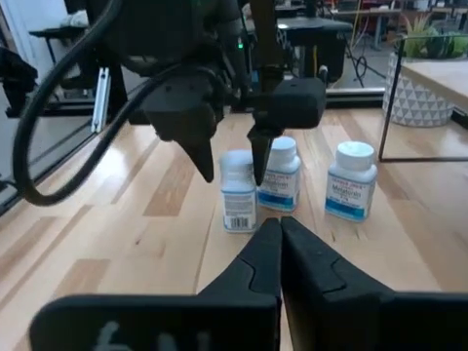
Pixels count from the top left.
the white bottle seen at <353, 172> real width = 5.0 cm.
length (the white bottle seen at <353, 172>) = 9.0 cm.
estimated width of the round cap seen at <355, 151> = 3.8 cm.
